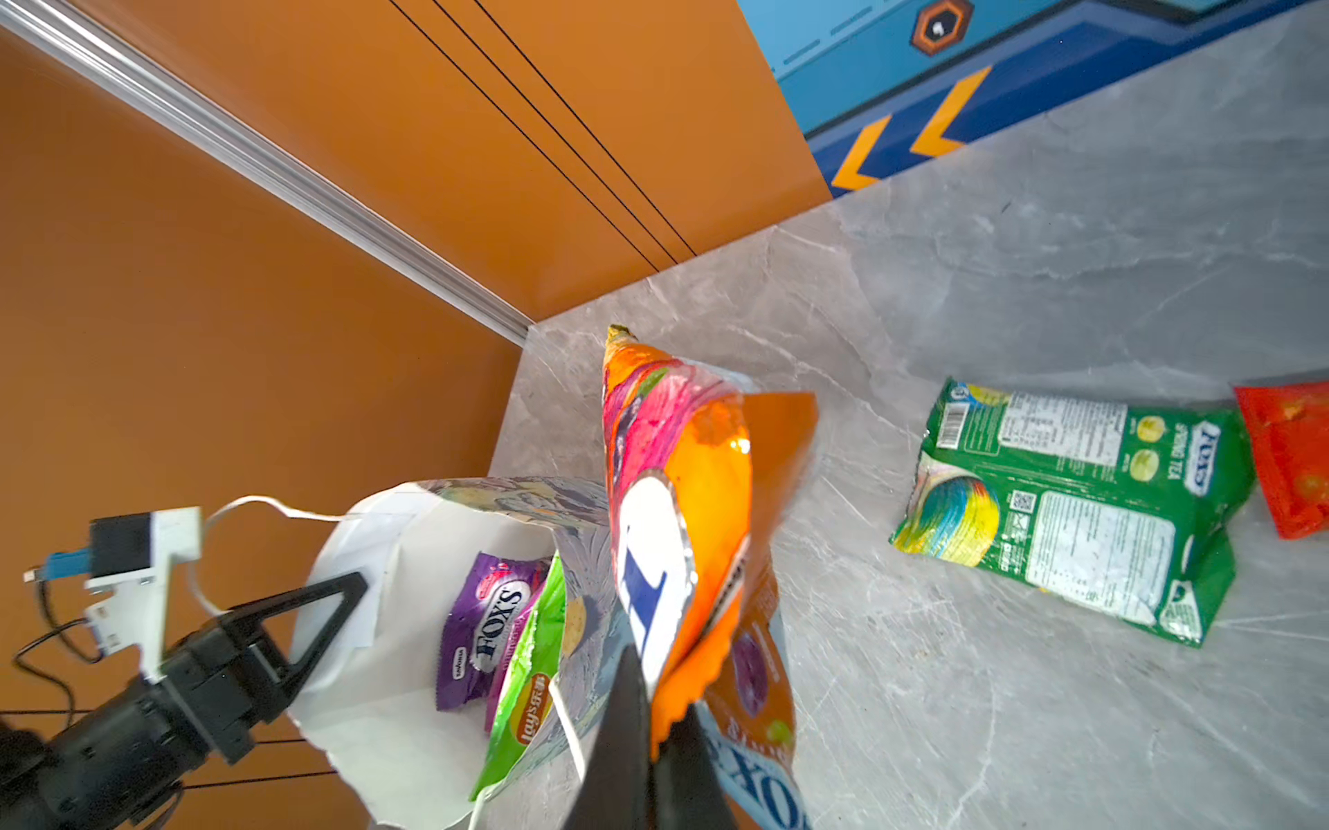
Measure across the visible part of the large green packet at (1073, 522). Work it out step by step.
Real size ≈ 12.2 cm
Opposite edges: (1052, 592), (1110, 403)
Size in pixels = sqrt((1110 - 1052)^2 + (592 - 403)^2) = 198 px
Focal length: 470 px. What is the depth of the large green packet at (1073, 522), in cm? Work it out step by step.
Distance from the camera = focal length * real size / size in pixels = 470 * 12.2 / 198 = 29.0 cm
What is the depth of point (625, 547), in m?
0.10
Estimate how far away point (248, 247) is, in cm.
63.6
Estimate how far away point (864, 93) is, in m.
0.47
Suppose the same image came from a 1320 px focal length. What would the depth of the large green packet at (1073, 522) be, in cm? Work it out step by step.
Distance from the camera = focal length * real size / size in pixels = 1320 * 12.2 / 198 = 81.3 cm
